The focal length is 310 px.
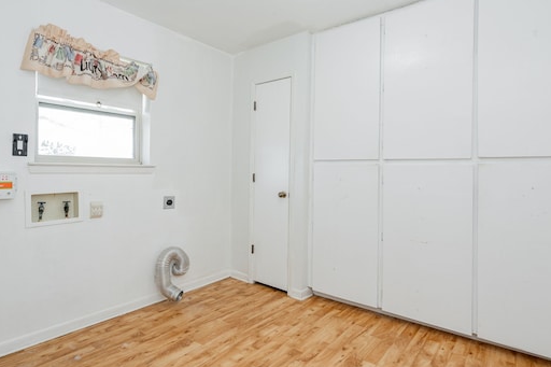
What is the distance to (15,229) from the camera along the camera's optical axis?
2231 millimetres

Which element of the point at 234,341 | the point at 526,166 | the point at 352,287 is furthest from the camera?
the point at 352,287

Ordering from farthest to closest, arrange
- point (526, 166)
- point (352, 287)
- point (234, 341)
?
point (352, 287), point (234, 341), point (526, 166)

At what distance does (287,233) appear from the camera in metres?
3.21

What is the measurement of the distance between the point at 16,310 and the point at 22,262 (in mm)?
325

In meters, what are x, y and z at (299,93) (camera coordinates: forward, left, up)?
(3.07, -0.25, 0.93)

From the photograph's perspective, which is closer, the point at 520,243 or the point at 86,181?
the point at 520,243

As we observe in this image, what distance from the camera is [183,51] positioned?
3155 mm

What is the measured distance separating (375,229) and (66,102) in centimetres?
277

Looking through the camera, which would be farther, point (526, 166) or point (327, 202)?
point (327, 202)

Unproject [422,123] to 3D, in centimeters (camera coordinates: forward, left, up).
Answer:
(239, -119, 49)

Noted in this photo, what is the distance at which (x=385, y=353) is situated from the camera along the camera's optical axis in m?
2.16

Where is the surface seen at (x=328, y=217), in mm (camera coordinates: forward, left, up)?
(2974, -525, -330)

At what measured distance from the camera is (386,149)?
102 inches

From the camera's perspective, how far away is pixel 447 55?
226cm

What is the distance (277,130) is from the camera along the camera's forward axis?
3266mm

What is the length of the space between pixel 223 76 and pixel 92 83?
1464mm

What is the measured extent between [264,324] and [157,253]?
1239 millimetres

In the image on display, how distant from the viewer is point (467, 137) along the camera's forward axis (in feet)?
7.21

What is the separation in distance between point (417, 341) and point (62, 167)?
299cm

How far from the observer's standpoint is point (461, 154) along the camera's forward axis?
2.23 m

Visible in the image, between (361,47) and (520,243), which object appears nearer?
(520,243)

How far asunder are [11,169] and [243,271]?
2.32m
